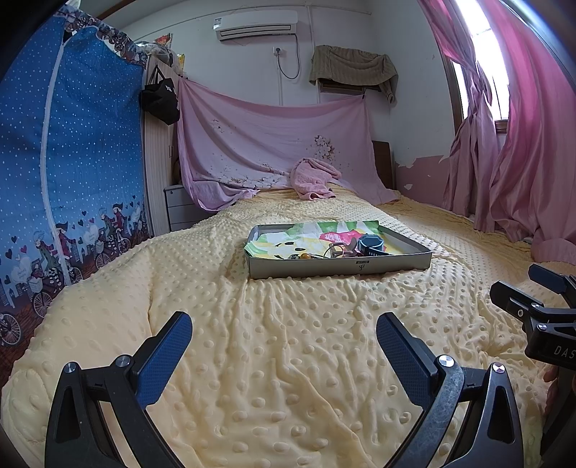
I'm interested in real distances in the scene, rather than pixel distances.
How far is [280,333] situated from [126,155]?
1183 mm

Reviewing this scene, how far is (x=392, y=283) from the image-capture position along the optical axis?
309 mm

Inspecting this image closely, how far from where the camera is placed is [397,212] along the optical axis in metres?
1.20

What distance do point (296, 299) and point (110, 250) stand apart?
36.18 inches

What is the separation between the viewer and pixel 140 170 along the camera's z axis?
102.3 cm

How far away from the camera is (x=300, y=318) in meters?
0.26

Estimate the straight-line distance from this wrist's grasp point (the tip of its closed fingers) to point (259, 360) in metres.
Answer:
0.10

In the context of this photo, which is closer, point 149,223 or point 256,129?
point 149,223

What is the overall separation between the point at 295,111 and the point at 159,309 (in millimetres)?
1925

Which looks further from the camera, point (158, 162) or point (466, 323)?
point (158, 162)

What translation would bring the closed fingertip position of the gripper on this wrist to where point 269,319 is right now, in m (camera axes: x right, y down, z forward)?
(-0.017, 0.045, 0.120)

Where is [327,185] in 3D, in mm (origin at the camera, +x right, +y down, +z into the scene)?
(277, -429, 1390)

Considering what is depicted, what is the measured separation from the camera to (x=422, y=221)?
0.96 metres

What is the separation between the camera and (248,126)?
161.4cm

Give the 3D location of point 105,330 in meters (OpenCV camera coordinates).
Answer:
(-0.143, 0.064, 0.125)

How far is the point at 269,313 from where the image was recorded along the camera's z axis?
26.0cm

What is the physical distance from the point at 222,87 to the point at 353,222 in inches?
72.49

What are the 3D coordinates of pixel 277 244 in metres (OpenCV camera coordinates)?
(-0.018, -0.014, 0.506)

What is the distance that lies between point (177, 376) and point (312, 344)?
141 millimetres

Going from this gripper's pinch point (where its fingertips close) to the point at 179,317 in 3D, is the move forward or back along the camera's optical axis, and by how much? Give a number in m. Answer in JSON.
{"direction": "back", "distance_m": 0.035}

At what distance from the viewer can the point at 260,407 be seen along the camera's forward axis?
148 millimetres

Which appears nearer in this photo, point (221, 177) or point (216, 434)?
point (216, 434)

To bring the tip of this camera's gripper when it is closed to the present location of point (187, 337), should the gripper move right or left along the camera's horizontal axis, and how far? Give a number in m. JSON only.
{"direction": "left", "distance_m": 0.049}

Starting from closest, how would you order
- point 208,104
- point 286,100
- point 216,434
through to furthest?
point 216,434
point 208,104
point 286,100

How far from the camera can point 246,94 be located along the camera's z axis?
1.59 meters

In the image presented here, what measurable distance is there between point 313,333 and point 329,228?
15.00 inches

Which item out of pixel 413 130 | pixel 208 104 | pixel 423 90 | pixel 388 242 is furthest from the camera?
pixel 208 104
